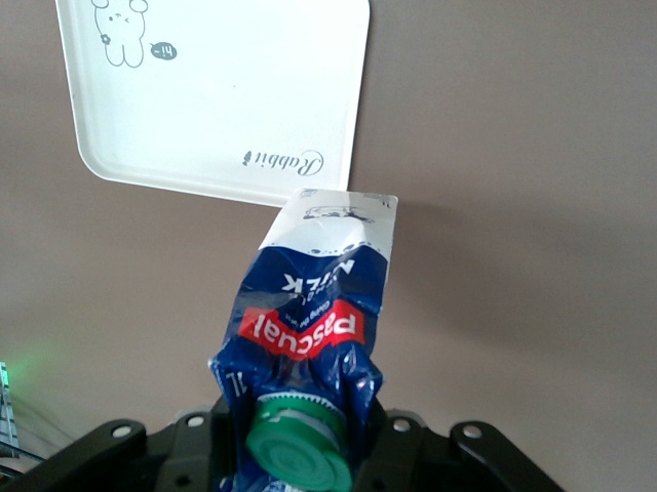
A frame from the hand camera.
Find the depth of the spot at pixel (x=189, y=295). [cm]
50.9 centimeters
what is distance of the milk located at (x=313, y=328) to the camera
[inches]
5.7 inches
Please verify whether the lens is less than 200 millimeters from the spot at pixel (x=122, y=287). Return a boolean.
False
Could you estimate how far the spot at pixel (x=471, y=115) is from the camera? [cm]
37.3 centimeters
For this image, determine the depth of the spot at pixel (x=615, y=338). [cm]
43.2 centimeters
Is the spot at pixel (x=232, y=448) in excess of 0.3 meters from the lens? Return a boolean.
False
